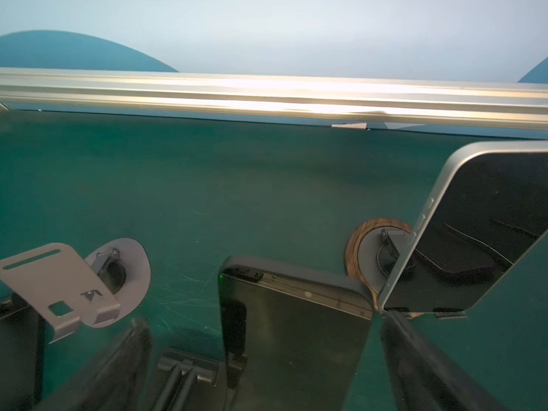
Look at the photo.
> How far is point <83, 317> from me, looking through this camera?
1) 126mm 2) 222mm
2) 222mm
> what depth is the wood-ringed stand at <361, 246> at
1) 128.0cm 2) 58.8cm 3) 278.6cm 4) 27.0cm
4) 27.0cm
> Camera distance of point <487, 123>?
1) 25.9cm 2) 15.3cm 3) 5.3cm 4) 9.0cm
1) 25.9cm
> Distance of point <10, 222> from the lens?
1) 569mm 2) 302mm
2) 302mm
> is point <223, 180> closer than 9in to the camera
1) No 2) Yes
1) No
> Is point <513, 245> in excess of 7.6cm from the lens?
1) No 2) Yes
2) Yes
